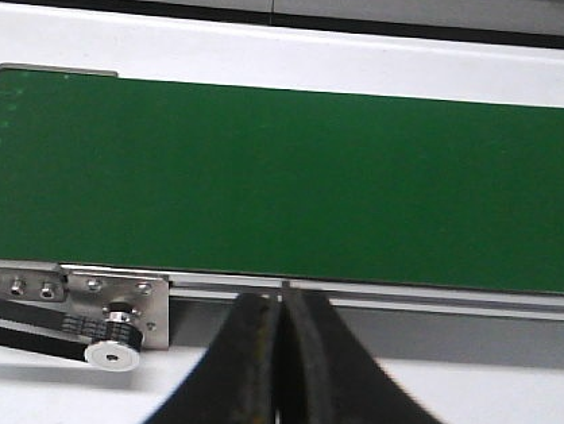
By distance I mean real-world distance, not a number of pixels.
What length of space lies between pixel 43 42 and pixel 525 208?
0.404m

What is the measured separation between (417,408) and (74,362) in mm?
322

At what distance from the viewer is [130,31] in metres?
0.570

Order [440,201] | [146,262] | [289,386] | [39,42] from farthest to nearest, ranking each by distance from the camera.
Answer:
1. [39,42]
2. [440,201]
3. [146,262]
4. [289,386]

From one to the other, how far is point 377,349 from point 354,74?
10.15 inches

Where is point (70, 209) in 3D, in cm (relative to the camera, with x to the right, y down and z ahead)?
(-11.0, -0.1, 34.6)

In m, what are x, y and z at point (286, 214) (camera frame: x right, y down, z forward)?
(0.003, 0.001, 0.358)

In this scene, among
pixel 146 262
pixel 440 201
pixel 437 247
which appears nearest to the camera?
pixel 146 262

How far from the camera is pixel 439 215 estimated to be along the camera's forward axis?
0.366 metres

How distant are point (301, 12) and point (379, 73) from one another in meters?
0.096

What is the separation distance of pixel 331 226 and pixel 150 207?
97 mm

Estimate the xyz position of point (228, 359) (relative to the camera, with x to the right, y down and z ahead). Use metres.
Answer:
(-0.007, 0.020, 0.090)

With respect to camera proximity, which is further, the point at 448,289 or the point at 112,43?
the point at 112,43

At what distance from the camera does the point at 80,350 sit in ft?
1.106

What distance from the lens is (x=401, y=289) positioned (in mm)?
334

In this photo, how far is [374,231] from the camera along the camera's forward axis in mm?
355

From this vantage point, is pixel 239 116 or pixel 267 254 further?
pixel 239 116

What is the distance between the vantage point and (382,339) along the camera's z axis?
39.5 cm

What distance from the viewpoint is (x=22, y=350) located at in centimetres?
36.7

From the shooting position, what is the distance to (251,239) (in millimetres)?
344

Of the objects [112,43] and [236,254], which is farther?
[112,43]

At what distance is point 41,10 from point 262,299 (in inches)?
21.47

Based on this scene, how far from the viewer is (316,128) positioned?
0.406 meters
